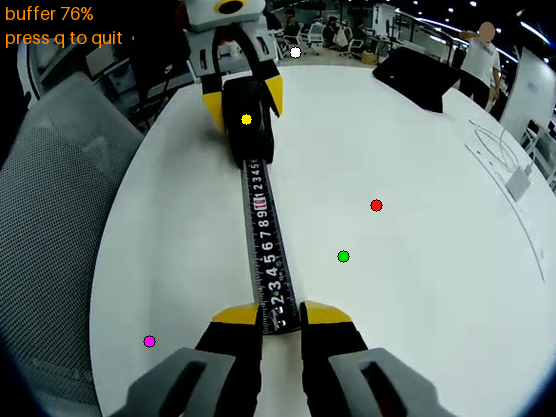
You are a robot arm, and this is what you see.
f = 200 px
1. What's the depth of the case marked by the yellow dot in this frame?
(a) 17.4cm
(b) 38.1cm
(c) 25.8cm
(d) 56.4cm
(a) 17.4cm
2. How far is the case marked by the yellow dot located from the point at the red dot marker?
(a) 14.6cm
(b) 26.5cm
(a) 14.6cm
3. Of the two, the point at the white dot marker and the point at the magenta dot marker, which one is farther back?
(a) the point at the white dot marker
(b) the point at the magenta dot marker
(a) the point at the white dot marker
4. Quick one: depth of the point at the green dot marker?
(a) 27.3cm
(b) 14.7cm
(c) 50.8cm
(b) 14.7cm
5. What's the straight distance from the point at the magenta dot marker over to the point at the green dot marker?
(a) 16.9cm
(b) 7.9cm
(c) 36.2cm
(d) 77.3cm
(a) 16.9cm
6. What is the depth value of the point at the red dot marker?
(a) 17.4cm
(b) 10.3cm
(a) 17.4cm
